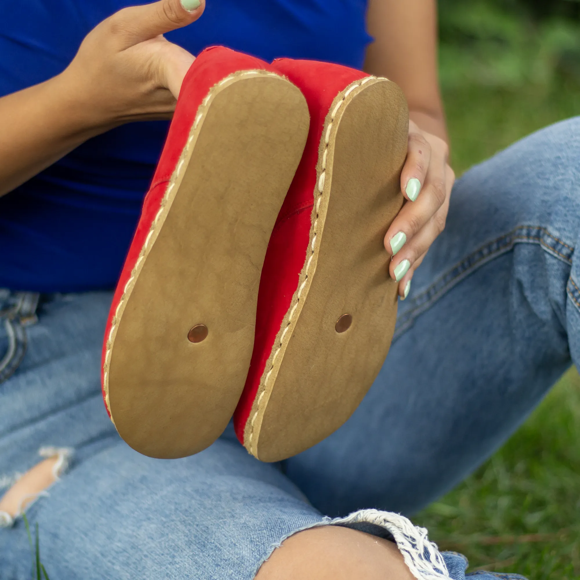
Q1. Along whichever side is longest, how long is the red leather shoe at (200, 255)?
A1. 9.6 in

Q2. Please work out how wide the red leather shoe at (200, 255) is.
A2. 3.0 in

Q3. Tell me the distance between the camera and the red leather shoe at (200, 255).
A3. 22.6 in

